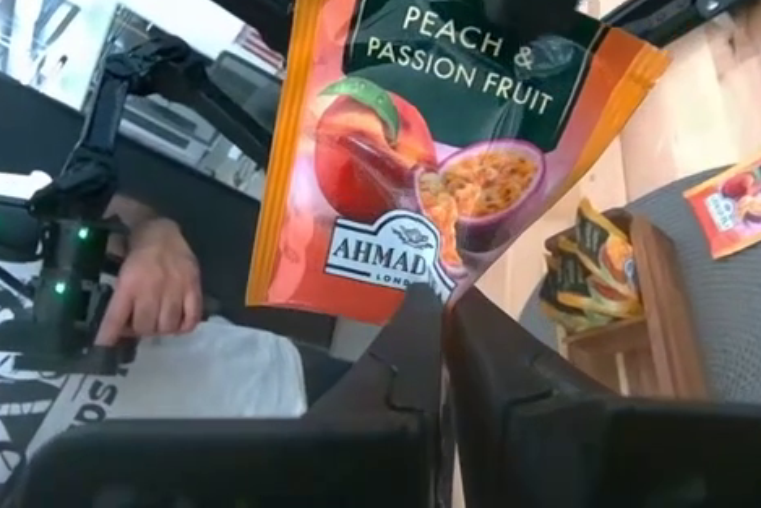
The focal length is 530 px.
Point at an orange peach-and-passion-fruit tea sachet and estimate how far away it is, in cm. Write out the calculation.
Pixel: (450, 119)
Edge pixels: (280, 114), (590, 166)
Size in the image = √((590 - 280)² + (166 - 114)²) = 314 px
Physical size ≈ 6.3 cm
Distance from the camera = focal length · physical size / size in the image = 530 · 6.3 / 314 = 10.6 cm
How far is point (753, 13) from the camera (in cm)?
43.8
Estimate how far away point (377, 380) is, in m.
0.065
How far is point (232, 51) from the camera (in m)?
3.513
